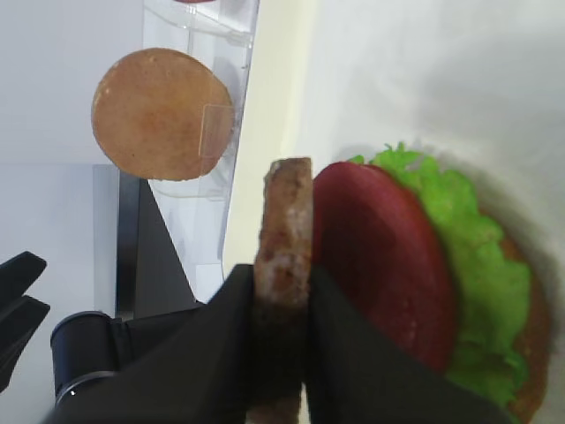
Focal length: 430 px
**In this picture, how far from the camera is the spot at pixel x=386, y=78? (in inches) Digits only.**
6.8

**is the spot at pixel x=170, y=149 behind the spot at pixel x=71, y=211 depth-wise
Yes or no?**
no

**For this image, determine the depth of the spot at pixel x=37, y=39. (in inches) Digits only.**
25.4

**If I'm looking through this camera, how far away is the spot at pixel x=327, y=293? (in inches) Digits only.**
3.9

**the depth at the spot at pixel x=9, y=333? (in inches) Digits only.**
12.4

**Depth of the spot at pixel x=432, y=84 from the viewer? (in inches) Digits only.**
6.0

